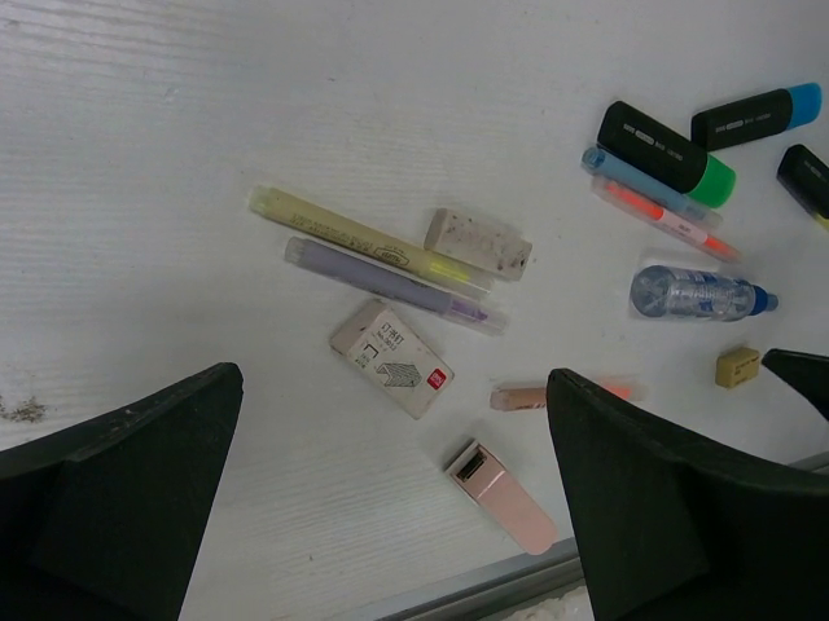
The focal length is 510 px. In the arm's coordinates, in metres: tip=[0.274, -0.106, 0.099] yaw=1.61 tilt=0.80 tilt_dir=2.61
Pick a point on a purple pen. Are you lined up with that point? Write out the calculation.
Purple pen: at (390, 277)
Where the gripper would land, going straight down: (305, 318)
Error right in the image ≈ 0.037 m
Error up in the image ≈ 0.017 m
Image right, in the arm's axes = (cos(yaw), sin(yaw)) = (cos(1.61), sin(1.61)) = (-0.039, 0.999)
Image up, in the arm's axes = (-sin(yaw), cos(yaw)) = (-0.999, -0.039)
Move = error right × image right + error up × image up = 0.037 × (-0.039, 0.999) + 0.017 × (-0.999, -0.039) = (-0.018, 0.036) m
Target = tip + move = (0.274, -0.106) + (-0.018, 0.036) = (0.256, -0.070) m
Length of the move = √((-0.018)² + 0.036²) = 0.040 m
Lined up (within 0.02 m)? 0.040 ≥ 0.02, so no
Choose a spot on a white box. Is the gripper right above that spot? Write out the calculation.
White box: at (391, 359)
Where the gripper would land, going straight down: (305, 318)
Error right in the image ≈ 0.034 m
Error up in the image ≈ -0.019 m
Image right, in the arm's axes = (cos(yaw), sin(yaw)) = (cos(1.61), sin(1.61)) = (-0.039, 0.999)
Image up, in the arm's axes = (-sin(yaw), cos(yaw)) = (-0.999, -0.039)
Move = error right × image right + error up × image up = 0.034 × (-0.039, 0.999) + (-0.019) × (-0.999, -0.039) = (0.018, 0.035) m
Target = tip + move = (0.274, -0.106) + (0.018, 0.035) = (0.292, -0.071) m
Length of the move = √(0.018² + 0.035²) = 0.039 m
Lined up (within 0.02 m)? 0.039 ≥ 0.02, so no
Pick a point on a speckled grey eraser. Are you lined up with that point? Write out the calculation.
Speckled grey eraser: at (479, 241)
Where the gripper would land, going straight down: (305, 318)
Error right in the image ≈ 0.082 m
Error up in the image ≈ 0.031 m
Image right, in the arm's axes = (cos(yaw), sin(yaw)) = (cos(1.61), sin(1.61)) = (-0.039, 0.999)
Image up, in the arm's axes = (-sin(yaw), cos(yaw)) = (-0.999, -0.039)
Move = error right × image right + error up × image up = 0.082 × (-0.039, 0.999) + 0.031 × (-0.999, -0.039) = (-0.034, 0.081) m
Target = tip + move = (0.274, -0.106) + (-0.034, 0.081) = (0.240, -0.025) m
Length of the move = √((-0.034)² + 0.081²) = 0.088 m
Lined up (within 0.02 m)? 0.088 ≥ 0.02, so no
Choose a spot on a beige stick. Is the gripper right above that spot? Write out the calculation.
Beige stick: at (351, 236)
Where the gripper would land, going straight down: (305, 318)
Error right in the image ≈ 0.018 m
Error up in the image ≈ 0.035 m
Image right, in the arm's axes = (cos(yaw), sin(yaw)) = (cos(1.61), sin(1.61)) = (-0.039, 0.999)
Image up, in the arm's axes = (-sin(yaw), cos(yaw)) = (-0.999, -0.039)
Move = error right × image right + error up × image up = 0.018 × (-0.039, 0.999) + 0.035 × (-0.999, -0.039) = (-0.036, 0.017) m
Target = tip + move = (0.274, -0.106) + (-0.036, 0.017) = (0.238, -0.089) m
Length of the move = √((-0.036)² + 0.017²) = 0.040 m
Lined up (within 0.02 m)? 0.040 ≥ 0.02, so no
